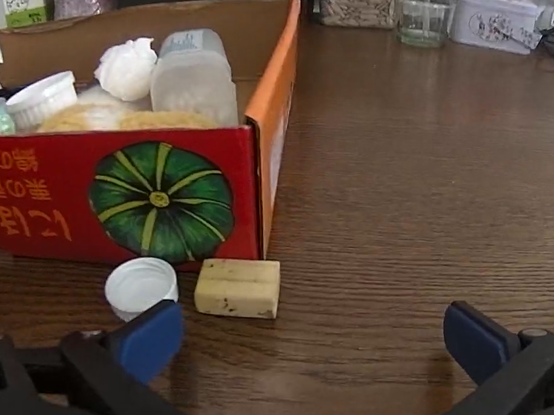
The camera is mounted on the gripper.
The answer for where the cream eraser block at (232, 287) is vertically in the image relative to the cardboard box at (20, 195) is down.
The cardboard box at (20, 195) reaches the white bottle cap at (138, 285) after moving, by the camera's directions, 5.3 cm right, 3.6 cm down and 0.9 cm forward.
Left/right direction to push the cream eraser block at (232, 287) to the cardboard box at (20, 195): left.
